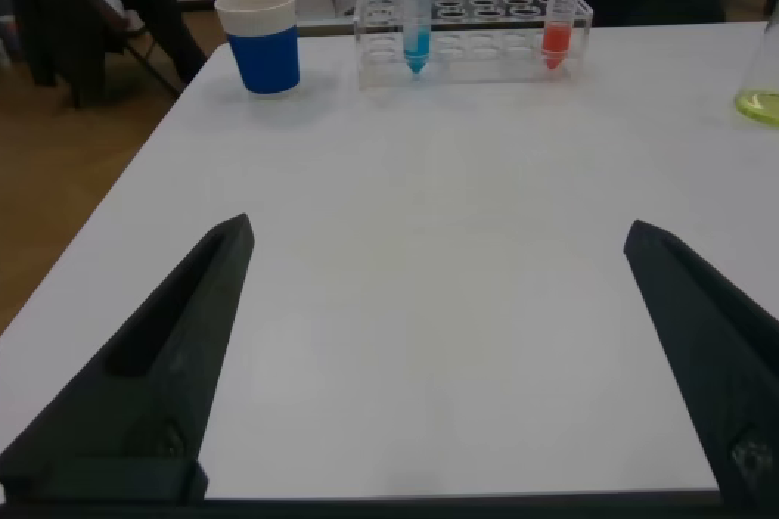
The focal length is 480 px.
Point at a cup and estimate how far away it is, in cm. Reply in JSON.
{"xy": [253, 40], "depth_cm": 45.3}
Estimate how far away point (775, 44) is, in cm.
40.3
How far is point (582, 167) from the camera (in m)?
0.39
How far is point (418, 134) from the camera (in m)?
0.44
